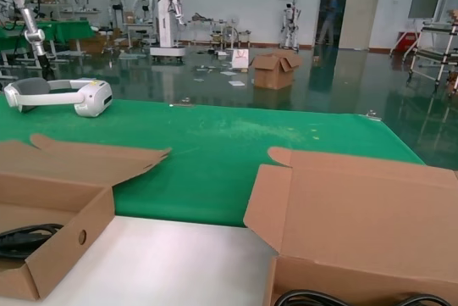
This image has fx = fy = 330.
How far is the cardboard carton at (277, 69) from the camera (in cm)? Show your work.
Physical size ≈ 39.2 cm
Edge pixels: (277, 50), (277, 88)
Apparent size = 88 - 50 = 38 px
Depth = focal length * physical size / apparent size = 330 * 39.2 / 38 = 340.4 cm
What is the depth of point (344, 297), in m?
0.35
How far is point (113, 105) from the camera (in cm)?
93.3
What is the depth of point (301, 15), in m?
5.58
